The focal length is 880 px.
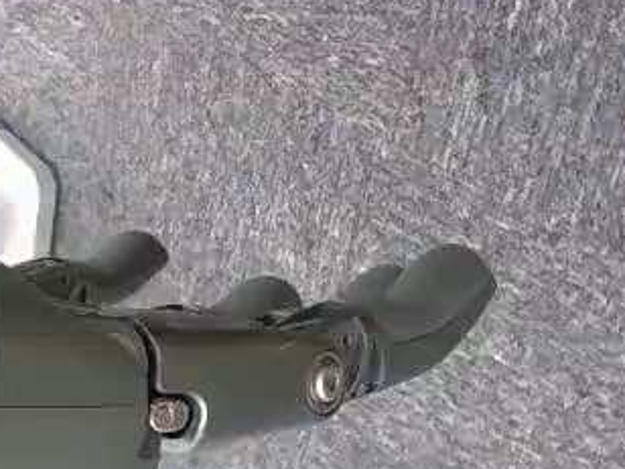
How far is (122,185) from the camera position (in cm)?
104.4

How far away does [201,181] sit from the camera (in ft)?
3.073

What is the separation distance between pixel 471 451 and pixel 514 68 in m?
0.318

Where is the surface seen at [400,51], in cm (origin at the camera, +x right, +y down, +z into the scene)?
(7.1, -15.0, 71.6)

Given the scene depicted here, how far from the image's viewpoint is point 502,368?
2.346 feet

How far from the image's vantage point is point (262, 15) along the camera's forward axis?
81.8 cm

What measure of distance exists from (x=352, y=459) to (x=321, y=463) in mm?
45

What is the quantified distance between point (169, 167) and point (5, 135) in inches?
14.72

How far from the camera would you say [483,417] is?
73.9 centimetres

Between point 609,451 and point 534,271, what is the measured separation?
13.8cm

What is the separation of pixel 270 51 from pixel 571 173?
1.039ft

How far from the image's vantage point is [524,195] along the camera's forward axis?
0.666 m

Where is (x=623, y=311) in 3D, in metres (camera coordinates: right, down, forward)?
(0.214, 0.052, 0.631)

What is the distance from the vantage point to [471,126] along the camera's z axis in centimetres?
68.4

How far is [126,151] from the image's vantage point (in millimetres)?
1025

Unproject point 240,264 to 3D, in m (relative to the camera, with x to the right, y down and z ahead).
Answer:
(-0.076, 0.030, 0.916)

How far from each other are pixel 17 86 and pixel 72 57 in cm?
16.0

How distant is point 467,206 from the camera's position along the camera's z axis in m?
0.702
